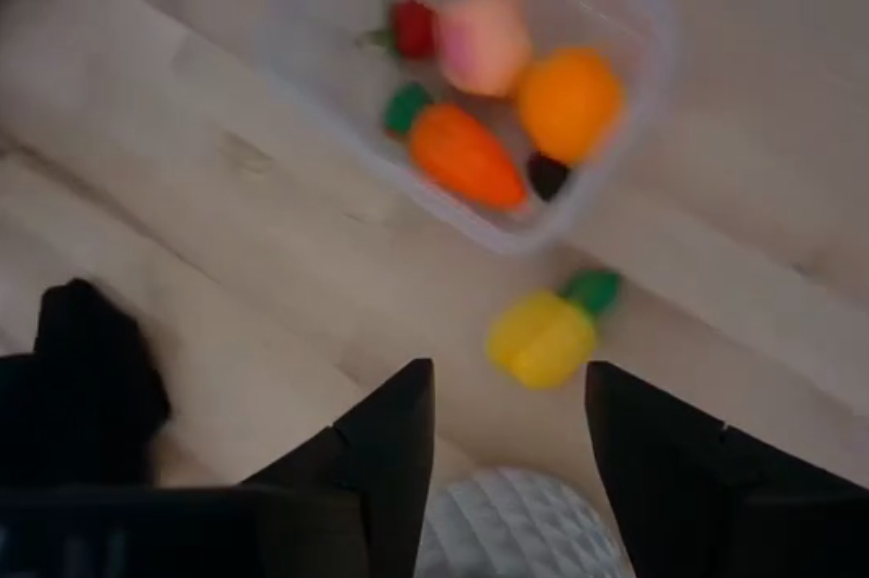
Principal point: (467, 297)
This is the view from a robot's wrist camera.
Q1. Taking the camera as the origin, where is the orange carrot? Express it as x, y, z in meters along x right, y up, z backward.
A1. [-0.002, 0.073, -0.269]

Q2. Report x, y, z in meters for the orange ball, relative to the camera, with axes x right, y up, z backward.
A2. [0.047, 0.091, -0.243]

